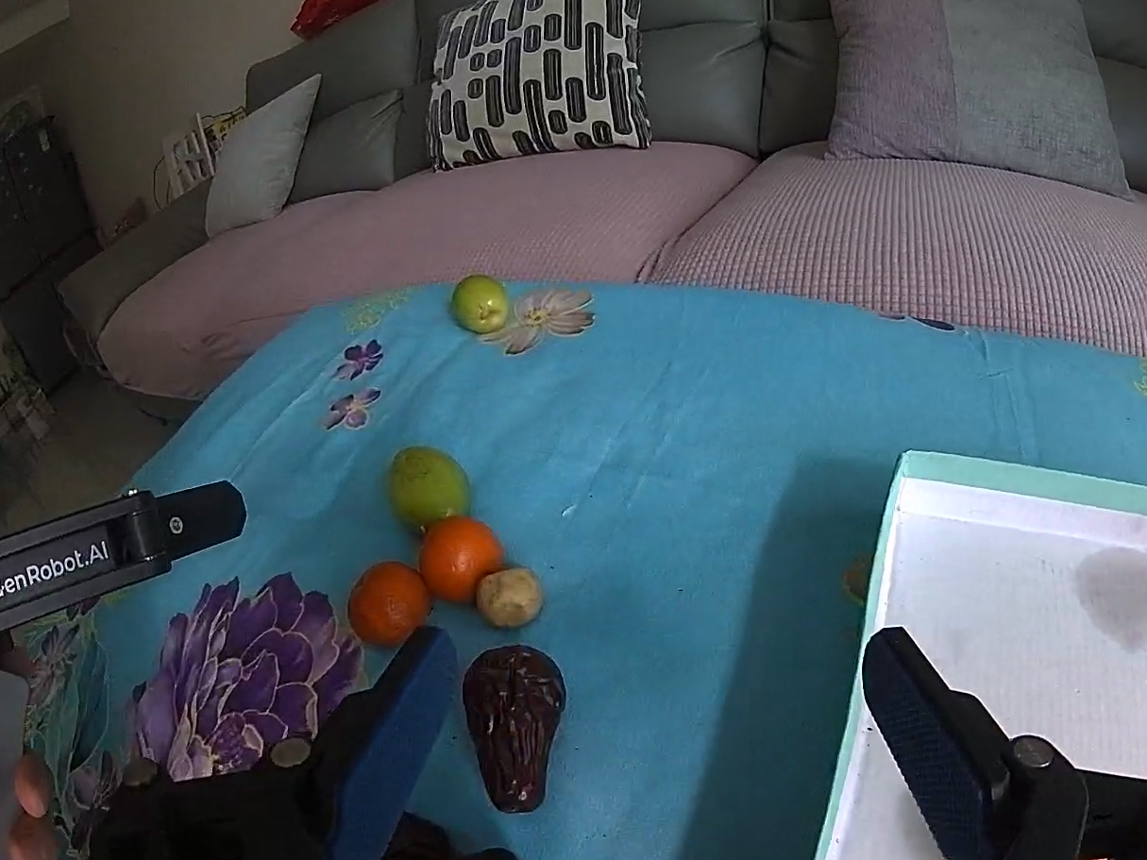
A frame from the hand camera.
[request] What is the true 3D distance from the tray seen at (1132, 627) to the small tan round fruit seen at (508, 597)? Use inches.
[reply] 9.6 in
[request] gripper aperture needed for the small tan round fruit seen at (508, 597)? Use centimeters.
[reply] 2.5 cm
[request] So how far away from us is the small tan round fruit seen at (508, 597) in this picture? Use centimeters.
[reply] 20.7 cm
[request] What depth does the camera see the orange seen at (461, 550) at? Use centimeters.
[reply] 21.6 cm
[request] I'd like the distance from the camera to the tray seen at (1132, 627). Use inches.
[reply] 6.4 in
